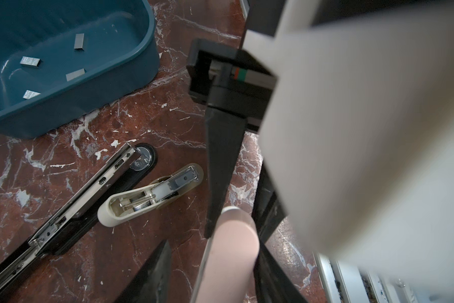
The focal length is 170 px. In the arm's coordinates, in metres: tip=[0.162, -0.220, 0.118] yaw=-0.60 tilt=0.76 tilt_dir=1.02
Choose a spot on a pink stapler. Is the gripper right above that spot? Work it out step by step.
Pink stapler: at (231, 249)
Spot straight below the gripper: (209, 249)
Gap right in the image: about 0.011 m
Gap up in the image: about 0.003 m
Image right, in the arm's axes = (cos(yaw), sin(yaw)) = (cos(-0.60), sin(-0.60)) = (0.825, -0.565)
Image up, in the arm's axes = (-sin(yaw), cos(yaw)) = (0.565, 0.825)
Move = gap right * image right + gap up * image up = 0.011 * (0.825, -0.565) + 0.003 * (0.565, 0.825) = (0.011, -0.004) m
New position = tip + move = (0.162, -0.220) + (0.011, -0.004) = (0.173, -0.224) m
Distance to move = sqrt(0.011^2 + (-0.004)^2) = 0.012 m
Lined up (within 0.02 m)? 0.012 < 0.02, so yes
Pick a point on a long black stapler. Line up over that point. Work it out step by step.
Long black stapler: at (74, 209)
Spot straight below the gripper: (209, 249)
Gap right in the image: about -0.148 m
Gap up in the image: about 0.018 m
Image right, in the arm's axes = (cos(yaw), sin(yaw)) = (cos(-0.60), sin(-0.60)) = (0.825, -0.565)
Image up, in the arm's axes = (-sin(yaw), cos(yaw)) = (0.565, 0.825)
Move = gap right * image right + gap up * image up = -0.148 * (0.825, -0.565) + 0.018 * (0.565, 0.825) = (-0.112, 0.098) m
New position = tip + move = (0.162, -0.220) + (-0.112, 0.098) = (0.050, -0.122) m
Distance to move = sqrt((-0.112)^2 + 0.098^2) = 0.149 m
Lined up before the move (within 0.02 m)? 0.149 >= 0.02, so no
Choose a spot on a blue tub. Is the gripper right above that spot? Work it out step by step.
Blue tub: at (87, 105)
Spot straight below the gripper: (209, 249)
Gap right in the image: about -0.161 m
Gap up in the image: about 0.137 m
Image right, in the arm's axes = (cos(yaw), sin(yaw)) = (cos(-0.60), sin(-0.60)) = (0.825, -0.565)
Image up, in the arm's axes = (-sin(yaw), cos(yaw)) = (0.565, 0.825)
Move = gap right * image right + gap up * image up = -0.161 * (0.825, -0.565) + 0.137 * (0.565, 0.825) = (-0.055, 0.204) m
New position = tip + move = (0.162, -0.220) + (-0.055, 0.204) = (0.107, -0.016) m
Distance to move = sqrt((-0.055)^2 + 0.204^2) = 0.211 m
Lined up (within 0.02 m)? 0.211 >= 0.02, so no
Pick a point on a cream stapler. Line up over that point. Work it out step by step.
Cream stapler: at (150, 194)
Spot straight below the gripper: (209, 249)
Gap right in the image: about -0.069 m
Gap up in the image: about 0.032 m
Image right, in the arm's axes = (cos(yaw), sin(yaw)) = (cos(-0.60), sin(-0.60)) = (0.825, -0.565)
Image up, in the arm's axes = (-sin(yaw), cos(yaw)) = (0.565, 0.825)
Move = gap right * image right + gap up * image up = -0.069 * (0.825, -0.565) + 0.032 * (0.565, 0.825) = (-0.039, 0.065) m
New position = tip + move = (0.162, -0.220) + (-0.039, 0.065) = (0.123, -0.155) m
Distance to move = sqrt((-0.039)^2 + 0.065^2) = 0.076 m
Lined up before the move (within 0.02 m)? 0.076 >= 0.02, so no
